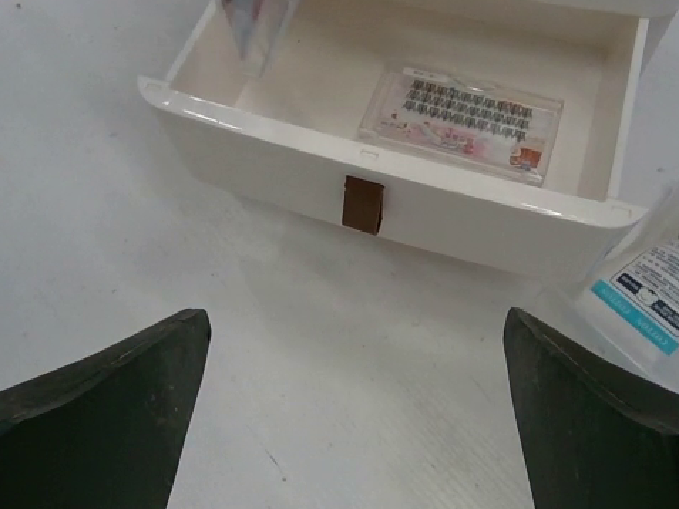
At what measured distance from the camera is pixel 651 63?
472mm

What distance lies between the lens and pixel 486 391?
0.360 m

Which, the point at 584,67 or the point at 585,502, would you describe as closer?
the point at 585,502

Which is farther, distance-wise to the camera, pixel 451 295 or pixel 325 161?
pixel 451 295

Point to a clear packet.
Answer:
[678,269]

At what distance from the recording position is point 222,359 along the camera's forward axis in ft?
1.267

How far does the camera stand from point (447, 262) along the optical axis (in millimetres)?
404

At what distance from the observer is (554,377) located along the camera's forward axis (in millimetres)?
107

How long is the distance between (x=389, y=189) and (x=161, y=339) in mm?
180

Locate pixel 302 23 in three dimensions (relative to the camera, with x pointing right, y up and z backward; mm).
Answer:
(-26, 163, -398)

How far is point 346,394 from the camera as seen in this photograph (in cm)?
36.8

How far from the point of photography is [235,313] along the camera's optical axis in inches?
15.76

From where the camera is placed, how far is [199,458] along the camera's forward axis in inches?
14.10

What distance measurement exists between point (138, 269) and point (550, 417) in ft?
1.205

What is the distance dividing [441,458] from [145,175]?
1.028ft

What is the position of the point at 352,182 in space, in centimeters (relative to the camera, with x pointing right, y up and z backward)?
(0.7, 3.7, -28.7)

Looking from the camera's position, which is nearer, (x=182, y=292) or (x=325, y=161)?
(x=325, y=161)

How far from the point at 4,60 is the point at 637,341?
0.576 meters
